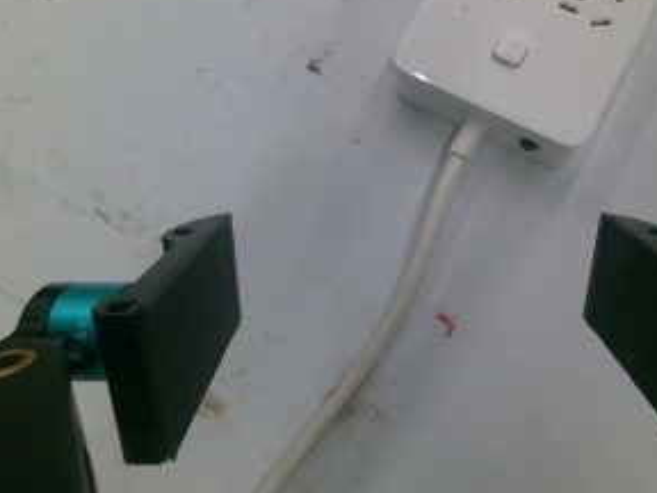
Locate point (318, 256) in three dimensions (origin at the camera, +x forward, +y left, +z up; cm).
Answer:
(22.7, 0.4, -0.5)

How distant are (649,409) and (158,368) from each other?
20.0 centimetres

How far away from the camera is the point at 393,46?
23.3 cm

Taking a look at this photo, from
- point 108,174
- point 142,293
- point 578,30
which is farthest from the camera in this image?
point 108,174

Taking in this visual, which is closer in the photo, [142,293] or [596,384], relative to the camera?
[142,293]

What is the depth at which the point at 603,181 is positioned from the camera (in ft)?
0.676

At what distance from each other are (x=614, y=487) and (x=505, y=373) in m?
0.061

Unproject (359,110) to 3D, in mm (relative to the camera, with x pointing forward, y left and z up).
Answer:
(232, -15, 64)

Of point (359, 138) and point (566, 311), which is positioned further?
point (359, 138)

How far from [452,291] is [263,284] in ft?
0.280

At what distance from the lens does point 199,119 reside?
0.812 ft

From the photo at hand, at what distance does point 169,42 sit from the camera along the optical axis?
257 millimetres

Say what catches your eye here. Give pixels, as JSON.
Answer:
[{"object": "white cord", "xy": [400, 309]}]

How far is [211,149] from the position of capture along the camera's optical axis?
0.801 ft

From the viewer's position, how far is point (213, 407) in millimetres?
227

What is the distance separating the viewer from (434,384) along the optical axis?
0.209 meters

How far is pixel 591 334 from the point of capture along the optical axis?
0.200 m

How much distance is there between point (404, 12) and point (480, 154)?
0.260ft
